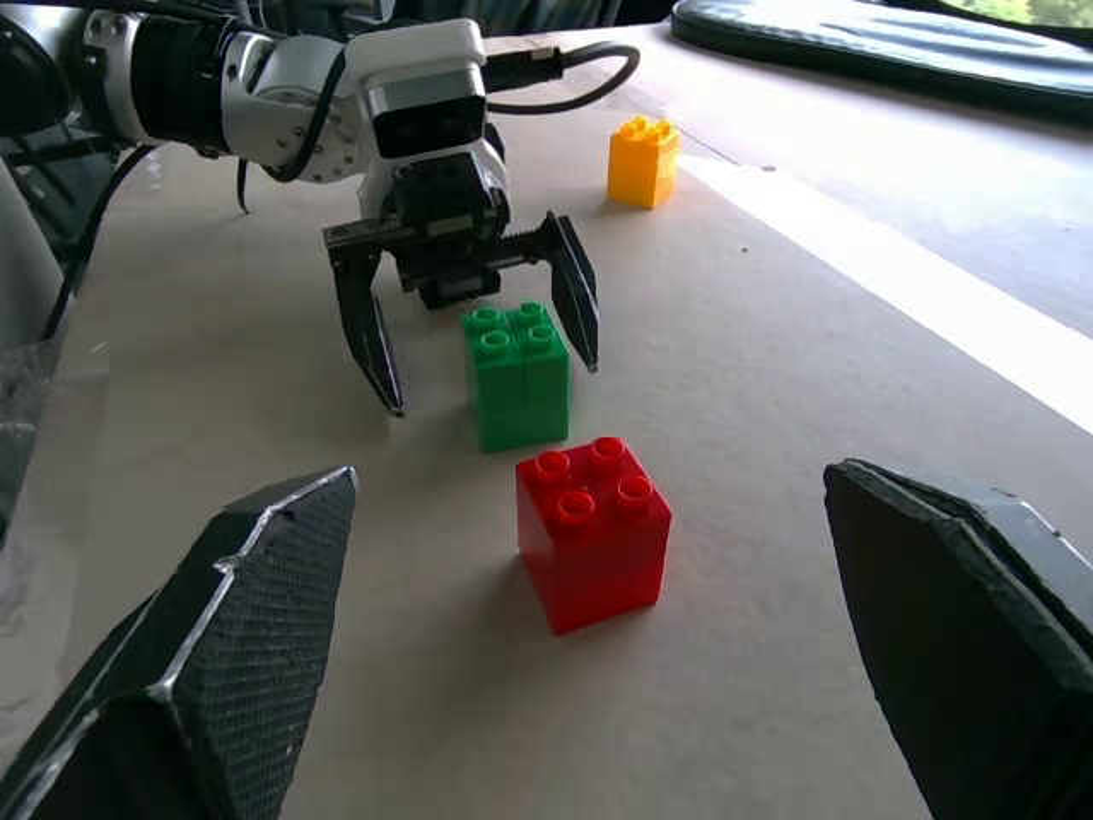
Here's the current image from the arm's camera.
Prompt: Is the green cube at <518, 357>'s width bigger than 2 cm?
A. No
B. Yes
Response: B

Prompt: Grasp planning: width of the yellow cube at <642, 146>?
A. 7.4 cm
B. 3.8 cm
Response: B

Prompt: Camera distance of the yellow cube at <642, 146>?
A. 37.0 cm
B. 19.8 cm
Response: A

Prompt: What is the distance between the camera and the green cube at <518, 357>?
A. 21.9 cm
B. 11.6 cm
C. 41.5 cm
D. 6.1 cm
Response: A

